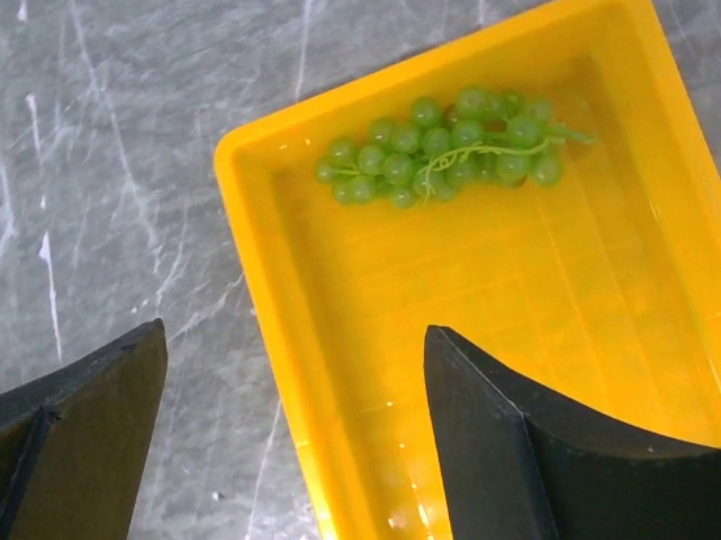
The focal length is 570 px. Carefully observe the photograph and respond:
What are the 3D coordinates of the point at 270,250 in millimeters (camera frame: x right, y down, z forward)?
(-55, -12, 341)

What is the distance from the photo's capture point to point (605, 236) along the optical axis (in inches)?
13.77

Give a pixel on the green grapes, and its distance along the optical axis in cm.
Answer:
[440,151], 33.1 cm

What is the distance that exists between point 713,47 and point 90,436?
0.39 meters

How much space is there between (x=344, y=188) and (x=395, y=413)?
5.79 inches

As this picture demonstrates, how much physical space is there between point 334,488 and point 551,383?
144mm

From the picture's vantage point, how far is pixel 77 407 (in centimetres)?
9.2

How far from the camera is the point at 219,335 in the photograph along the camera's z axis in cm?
39.4

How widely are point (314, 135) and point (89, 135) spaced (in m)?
0.20

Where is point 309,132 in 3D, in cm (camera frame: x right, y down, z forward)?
(-3.1, -8.2, 33.8)

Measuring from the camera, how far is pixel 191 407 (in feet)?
1.30

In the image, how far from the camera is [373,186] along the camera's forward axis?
347 mm

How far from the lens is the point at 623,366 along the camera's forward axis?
0.34 metres

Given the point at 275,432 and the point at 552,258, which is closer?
the point at 552,258

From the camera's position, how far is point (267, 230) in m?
0.35

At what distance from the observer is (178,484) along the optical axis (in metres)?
0.40

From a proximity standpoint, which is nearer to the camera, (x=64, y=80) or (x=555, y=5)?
(x=555, y=5)
